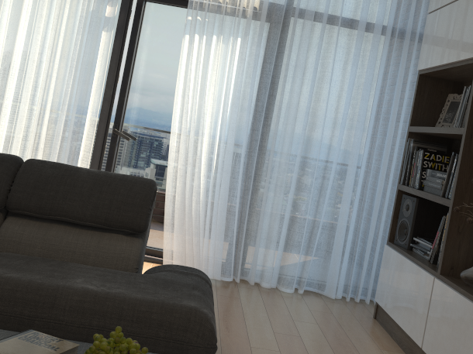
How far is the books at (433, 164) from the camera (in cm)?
429.2
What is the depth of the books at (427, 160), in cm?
455.4
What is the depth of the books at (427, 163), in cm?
446.4
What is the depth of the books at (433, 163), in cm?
435.6
